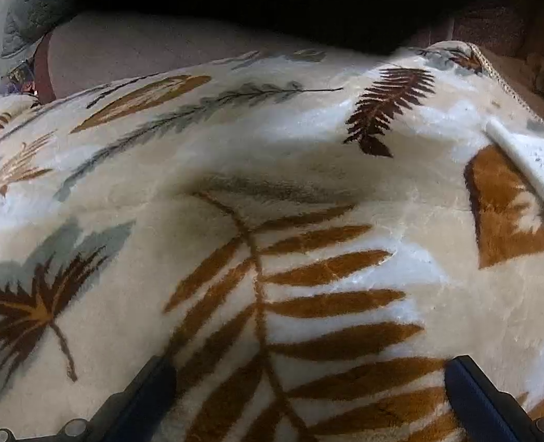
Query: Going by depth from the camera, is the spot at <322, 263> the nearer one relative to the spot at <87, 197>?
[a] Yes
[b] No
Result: a
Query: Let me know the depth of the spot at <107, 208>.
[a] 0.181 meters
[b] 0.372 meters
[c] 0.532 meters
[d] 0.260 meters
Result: a
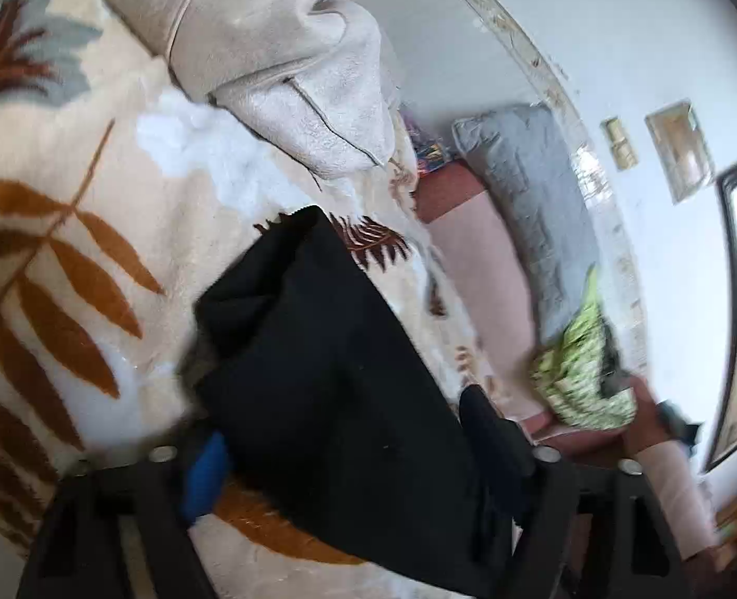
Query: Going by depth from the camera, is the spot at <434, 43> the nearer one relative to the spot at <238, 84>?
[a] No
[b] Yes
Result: a
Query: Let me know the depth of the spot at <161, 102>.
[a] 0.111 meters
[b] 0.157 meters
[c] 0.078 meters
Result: a
